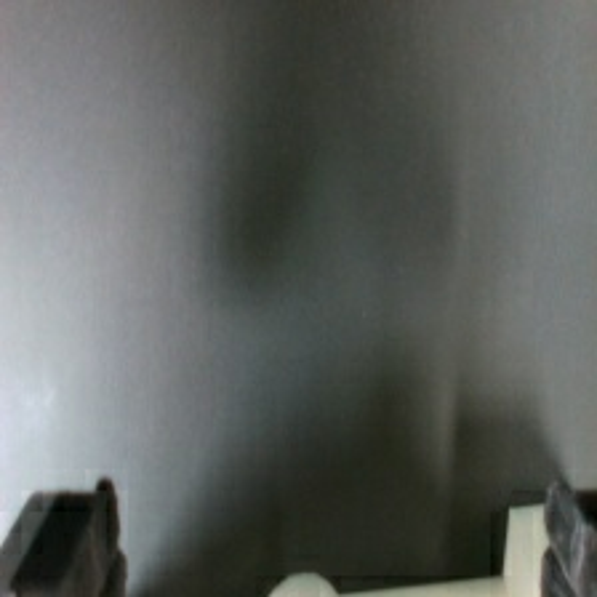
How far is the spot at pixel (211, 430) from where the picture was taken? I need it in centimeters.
11.1 cm
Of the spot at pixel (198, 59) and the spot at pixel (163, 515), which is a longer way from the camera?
the spot at pixel (163, 515)
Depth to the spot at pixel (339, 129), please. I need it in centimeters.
9.3 cm
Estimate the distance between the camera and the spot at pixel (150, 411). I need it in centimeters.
10.9 cm
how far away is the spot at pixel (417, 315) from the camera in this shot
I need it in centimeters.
10.5 cm
